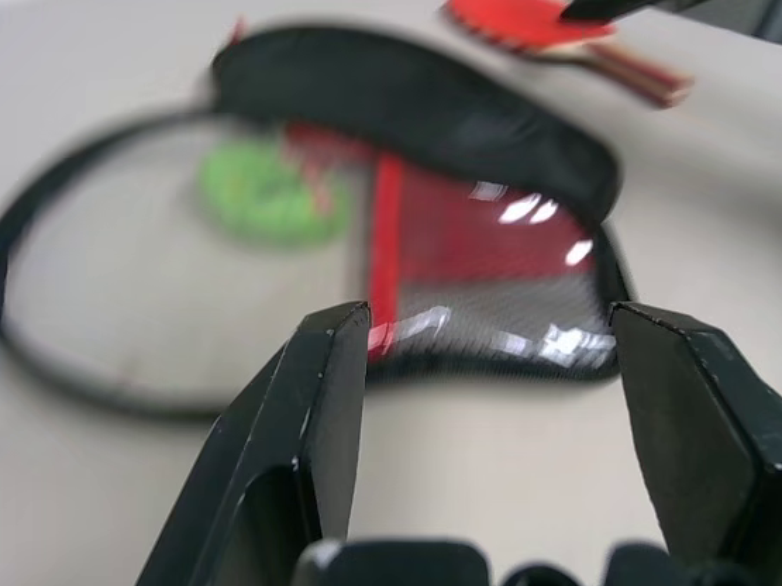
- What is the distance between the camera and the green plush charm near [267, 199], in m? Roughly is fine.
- 0.25 m.
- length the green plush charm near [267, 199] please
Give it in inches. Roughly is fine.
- 3 in.
